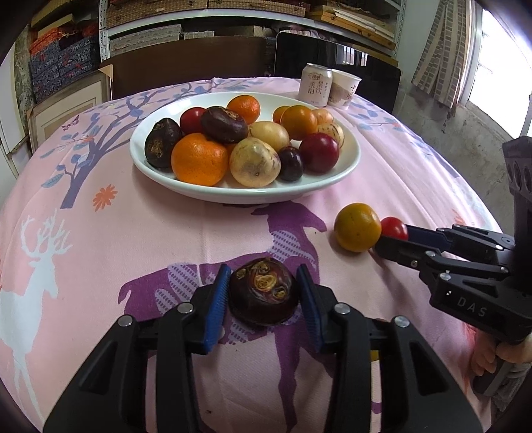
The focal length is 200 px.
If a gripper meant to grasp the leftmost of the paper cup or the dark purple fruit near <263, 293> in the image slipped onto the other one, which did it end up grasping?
the paper cup

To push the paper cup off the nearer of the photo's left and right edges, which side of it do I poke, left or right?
left

